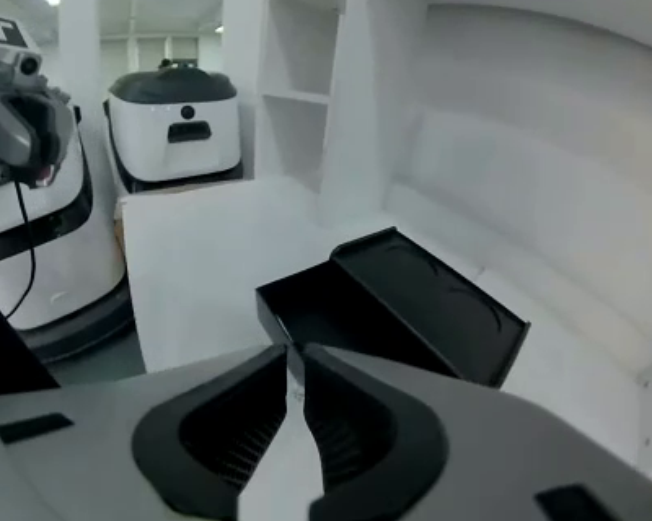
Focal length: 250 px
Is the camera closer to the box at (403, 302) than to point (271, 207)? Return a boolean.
True
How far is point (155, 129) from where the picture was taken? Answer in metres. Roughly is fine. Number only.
0.65
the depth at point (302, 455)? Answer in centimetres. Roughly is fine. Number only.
20
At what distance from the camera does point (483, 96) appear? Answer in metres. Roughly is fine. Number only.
0.36
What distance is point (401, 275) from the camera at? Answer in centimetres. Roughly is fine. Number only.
32
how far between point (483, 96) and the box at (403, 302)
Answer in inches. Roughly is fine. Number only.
16
